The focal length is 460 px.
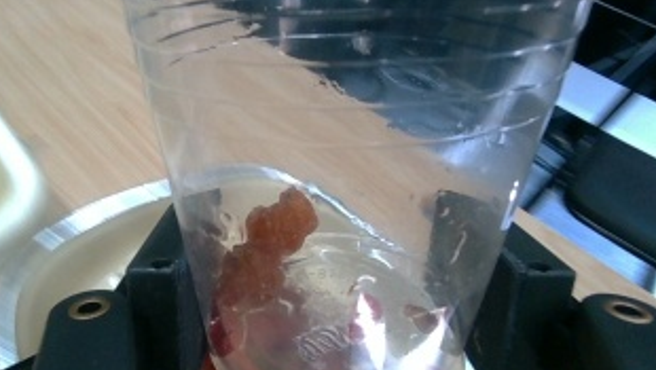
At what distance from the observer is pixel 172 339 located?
0.070 meters

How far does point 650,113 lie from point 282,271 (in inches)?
75.98

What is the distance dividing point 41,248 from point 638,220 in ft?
3.293

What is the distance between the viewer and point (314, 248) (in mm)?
67

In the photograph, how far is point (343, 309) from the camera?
0.235ft

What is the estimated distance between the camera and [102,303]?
0.065 metres

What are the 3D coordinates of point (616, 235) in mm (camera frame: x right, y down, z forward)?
(524, 94, 889)

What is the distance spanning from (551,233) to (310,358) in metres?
0.465

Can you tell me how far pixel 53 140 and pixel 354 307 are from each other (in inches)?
14.81

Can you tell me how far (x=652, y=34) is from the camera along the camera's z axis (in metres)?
1.672

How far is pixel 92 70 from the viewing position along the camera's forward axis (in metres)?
0.449

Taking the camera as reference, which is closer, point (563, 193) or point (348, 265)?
point (348, 265)

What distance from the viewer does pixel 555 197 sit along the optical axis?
0.965 meters

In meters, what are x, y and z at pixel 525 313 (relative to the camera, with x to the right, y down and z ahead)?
(0.031, 0.020, 0.075)

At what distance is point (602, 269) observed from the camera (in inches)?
18.20

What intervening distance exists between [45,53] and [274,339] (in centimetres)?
49.3

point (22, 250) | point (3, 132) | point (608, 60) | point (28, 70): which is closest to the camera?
point (22, 250)

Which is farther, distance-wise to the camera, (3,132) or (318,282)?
(3,132)

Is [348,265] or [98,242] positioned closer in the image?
[348,265]

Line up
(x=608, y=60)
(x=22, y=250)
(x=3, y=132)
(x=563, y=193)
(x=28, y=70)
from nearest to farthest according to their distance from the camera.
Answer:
(x=22, y=250) < (x=3, y=132) < (x=28, y=70) < (x=563, y=193) < (x=608, y=60)

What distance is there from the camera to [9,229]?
0.427ft

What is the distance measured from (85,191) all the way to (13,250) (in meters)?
0.218

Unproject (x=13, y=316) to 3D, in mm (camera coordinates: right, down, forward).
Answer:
(-95, 39, 127)
